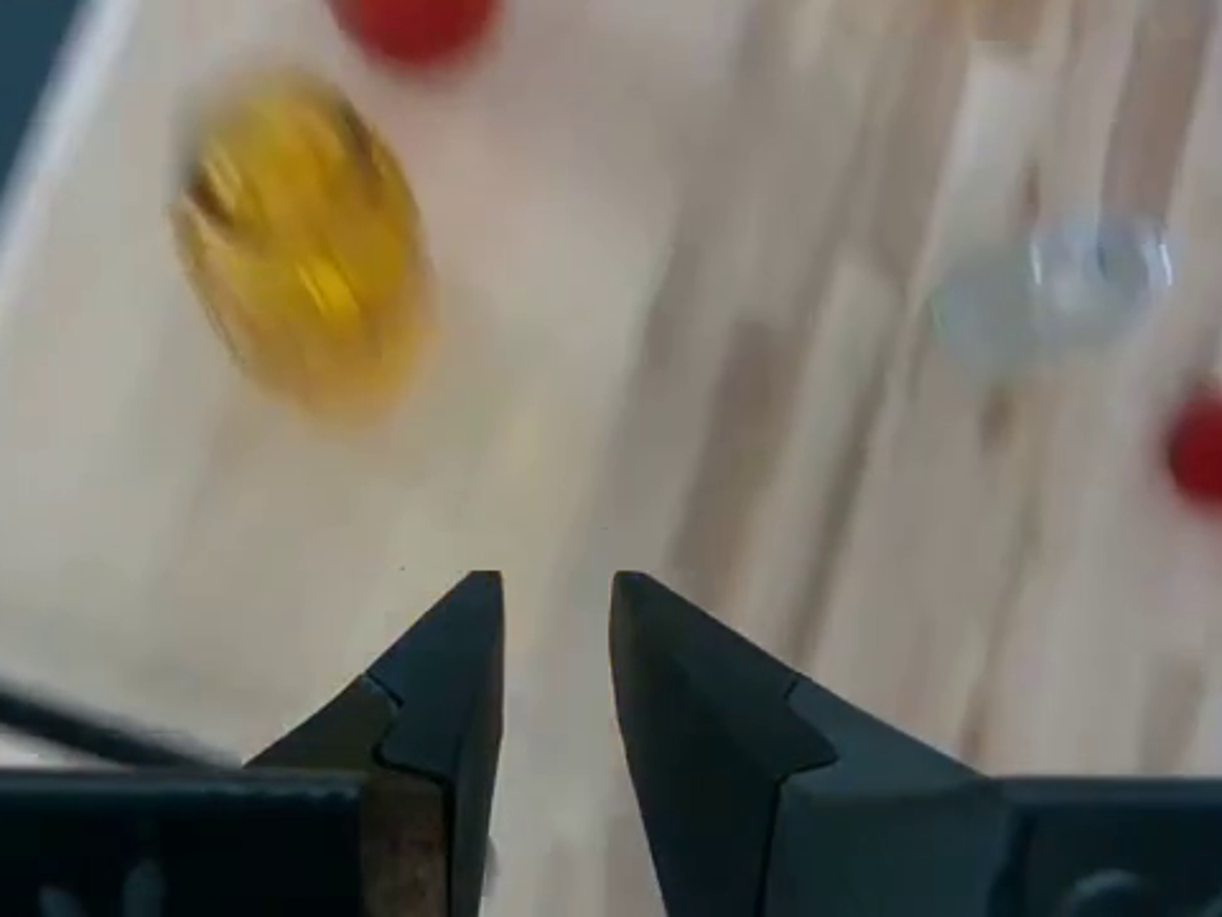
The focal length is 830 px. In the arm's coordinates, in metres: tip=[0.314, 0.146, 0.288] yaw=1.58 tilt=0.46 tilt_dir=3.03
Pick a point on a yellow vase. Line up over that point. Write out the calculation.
Yellow vase: pixel (296, 215)
Where the gripper would land: (481, 571)
Gap right in the image ≈ -0.047 m
Gap up in the image ≈ 0.078 m
Image right, in the arm's axes = (cos(yaw), sin(yaw)) = (cos(1.58), sin(1.58)) = (-0.009, 1.000)
Image up, in the arm's axes = (-sin(yaw), cos(yaw)) = (-1.000, -0.009)
Move = gap right · image right + gap up · image up = -0.047 · (-0.009, 1.000) + 0.078 · (-1.000, -0.009) = (-0.078, -0.048) m
Target = tip + move = (0.314, 0.146) + (-0.078, -0.048) = (0.236, 0.098) m
Length of the move = √((-0.078)² + (-0.048)²) = 0.092 m
Already lined up (within 0.02 m)? 0.092 ≥ 0.02, so no
